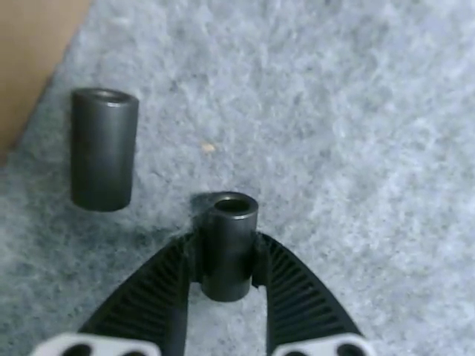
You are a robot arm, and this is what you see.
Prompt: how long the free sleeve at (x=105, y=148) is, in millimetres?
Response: My estimate is 44 millimetres.

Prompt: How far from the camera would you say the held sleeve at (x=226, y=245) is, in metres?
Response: 0.115 metres.

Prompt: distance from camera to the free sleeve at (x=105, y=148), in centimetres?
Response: 11.3 centimetres or so.

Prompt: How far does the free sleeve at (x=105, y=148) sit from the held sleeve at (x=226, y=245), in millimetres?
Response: About 53 millimetres, straight-line.

